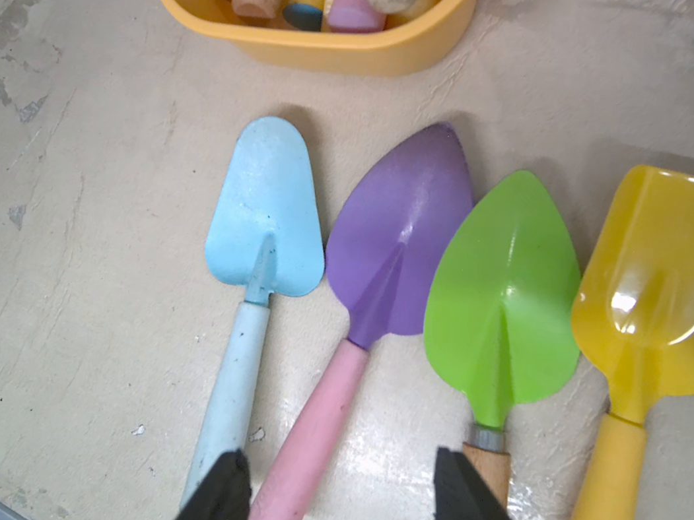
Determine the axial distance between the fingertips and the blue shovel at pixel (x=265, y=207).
0.175 m
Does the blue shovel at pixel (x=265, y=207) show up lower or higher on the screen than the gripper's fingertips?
higher
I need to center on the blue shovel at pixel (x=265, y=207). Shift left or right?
left
